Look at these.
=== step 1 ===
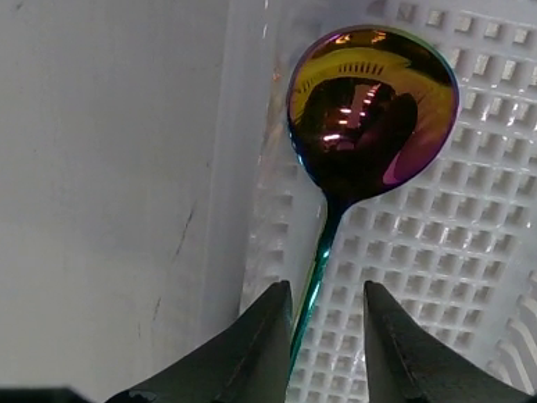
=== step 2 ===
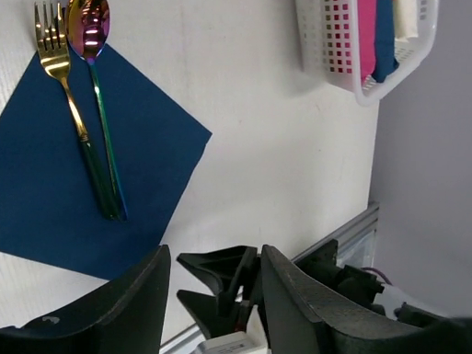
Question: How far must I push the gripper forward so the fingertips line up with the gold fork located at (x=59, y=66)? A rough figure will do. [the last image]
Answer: 193 mm.

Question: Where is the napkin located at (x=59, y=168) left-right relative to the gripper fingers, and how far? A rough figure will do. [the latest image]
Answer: Left: 139 mm.

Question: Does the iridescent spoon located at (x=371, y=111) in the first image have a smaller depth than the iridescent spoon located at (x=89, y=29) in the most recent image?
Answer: Yes.

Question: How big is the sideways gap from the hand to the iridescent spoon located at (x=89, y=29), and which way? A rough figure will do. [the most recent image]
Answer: Left: 101 mm.

